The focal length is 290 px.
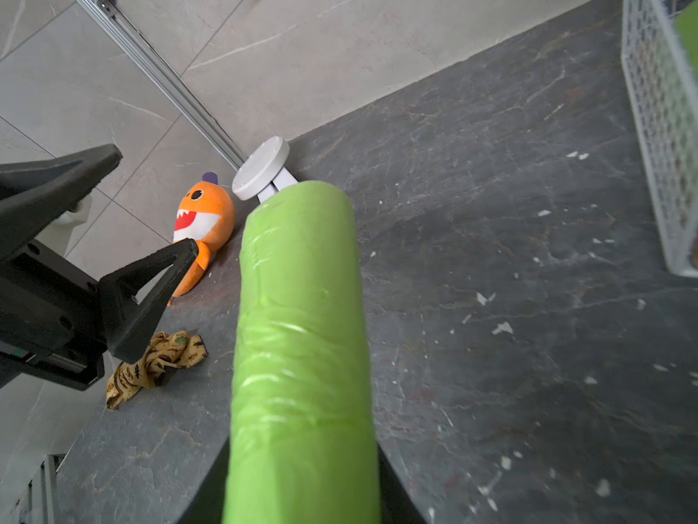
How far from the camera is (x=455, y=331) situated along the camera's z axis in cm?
22.2

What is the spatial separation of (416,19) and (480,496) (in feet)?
1.590

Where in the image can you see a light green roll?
(302, 340)

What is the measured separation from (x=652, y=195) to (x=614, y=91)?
10.5cm

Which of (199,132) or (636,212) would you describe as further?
(199,132)

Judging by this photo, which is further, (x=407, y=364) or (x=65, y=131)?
(x=65, y=131)

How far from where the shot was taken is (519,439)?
173 millimetres

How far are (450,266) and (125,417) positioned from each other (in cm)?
49.4

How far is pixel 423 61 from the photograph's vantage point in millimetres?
448

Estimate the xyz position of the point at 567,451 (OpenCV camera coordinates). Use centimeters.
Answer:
(10.6, 8.7, 16.3)

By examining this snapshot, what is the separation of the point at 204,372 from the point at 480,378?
1.026ft

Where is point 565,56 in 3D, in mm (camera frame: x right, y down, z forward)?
(201, -181, 312)

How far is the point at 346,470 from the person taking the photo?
65mm

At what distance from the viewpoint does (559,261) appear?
214 millimetres

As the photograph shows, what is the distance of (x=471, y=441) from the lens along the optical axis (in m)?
0.183

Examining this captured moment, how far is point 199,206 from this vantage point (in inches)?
18.24

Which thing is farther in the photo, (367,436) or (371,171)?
(371,171)

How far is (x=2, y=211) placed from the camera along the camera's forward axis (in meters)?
0.097
